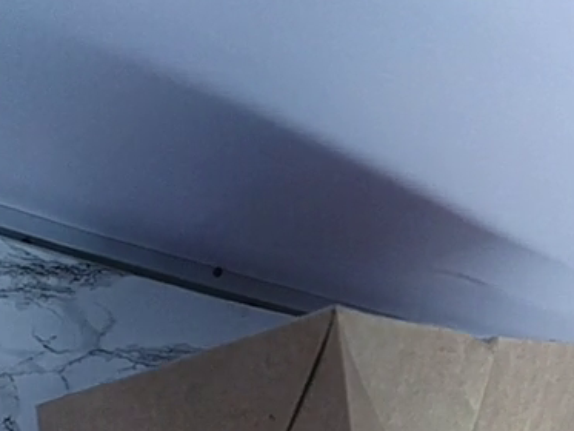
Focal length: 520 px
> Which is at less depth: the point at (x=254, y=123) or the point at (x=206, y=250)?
The point at (x=254, y=123)
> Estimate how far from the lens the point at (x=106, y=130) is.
Approx. 36.4 centimeters
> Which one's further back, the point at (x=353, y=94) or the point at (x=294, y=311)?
The point at (x=294, y=311)
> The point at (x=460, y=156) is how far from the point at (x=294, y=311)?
Approx. 22.8 centimeters
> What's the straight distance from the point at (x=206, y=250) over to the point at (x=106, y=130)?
Approx. 15.6 centimeters
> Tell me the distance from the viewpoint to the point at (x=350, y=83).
Approx. 32.0 centimeters
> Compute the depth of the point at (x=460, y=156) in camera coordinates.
Approx. 35.7 centimeters
